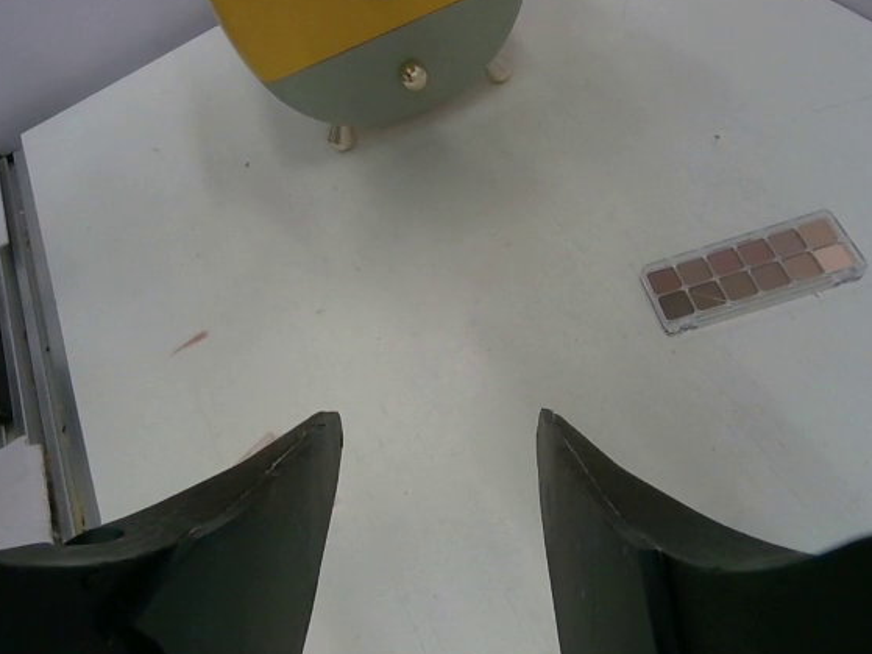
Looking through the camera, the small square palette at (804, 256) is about 39.6 cm away.
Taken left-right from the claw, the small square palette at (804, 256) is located 22.7 cm right.
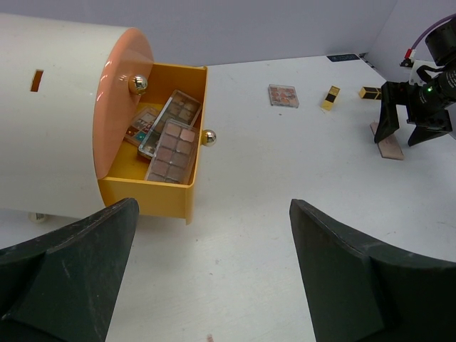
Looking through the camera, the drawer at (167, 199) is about 29.8 cm away.
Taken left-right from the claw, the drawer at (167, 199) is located 5.4 cm left.
